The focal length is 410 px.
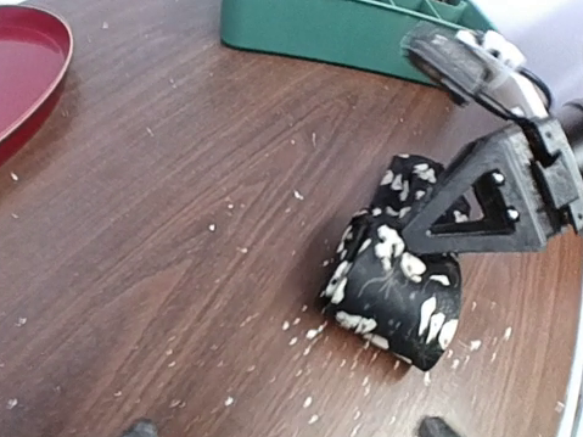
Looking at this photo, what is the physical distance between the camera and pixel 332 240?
271 millimetres

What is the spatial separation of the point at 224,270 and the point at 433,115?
0.907ft

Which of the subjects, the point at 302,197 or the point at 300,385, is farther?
the point at 302,197

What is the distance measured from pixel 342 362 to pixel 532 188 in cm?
14.0

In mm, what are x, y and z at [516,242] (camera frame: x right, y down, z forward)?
(117, 12, 191)

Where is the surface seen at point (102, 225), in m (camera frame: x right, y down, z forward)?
(-0.119, 0.004, 0.240)

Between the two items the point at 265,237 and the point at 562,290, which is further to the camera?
the point at 562,290

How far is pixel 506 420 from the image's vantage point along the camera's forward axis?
0.699ft

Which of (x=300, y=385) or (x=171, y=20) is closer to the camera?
(x=300, y=385)

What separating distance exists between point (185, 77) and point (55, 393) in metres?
0.280

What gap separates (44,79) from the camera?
30.7cm

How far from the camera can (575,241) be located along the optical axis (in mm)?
330

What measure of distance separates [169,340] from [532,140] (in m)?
0.218

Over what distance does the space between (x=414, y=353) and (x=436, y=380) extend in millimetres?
39

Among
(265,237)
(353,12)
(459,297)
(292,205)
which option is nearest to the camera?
(459,297)

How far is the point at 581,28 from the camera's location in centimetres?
44.3

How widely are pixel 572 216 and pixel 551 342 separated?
13.7cm

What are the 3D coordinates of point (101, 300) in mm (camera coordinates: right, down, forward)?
(-107, 46, 211)

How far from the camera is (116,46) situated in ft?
1.184

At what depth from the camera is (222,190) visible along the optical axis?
0.277 m

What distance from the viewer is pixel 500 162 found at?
18.7 cm

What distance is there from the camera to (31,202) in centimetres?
23.7

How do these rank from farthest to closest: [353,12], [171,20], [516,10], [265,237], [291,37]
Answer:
[516,10] > [171,20] > [291,37] > [353,12] > [265,237]
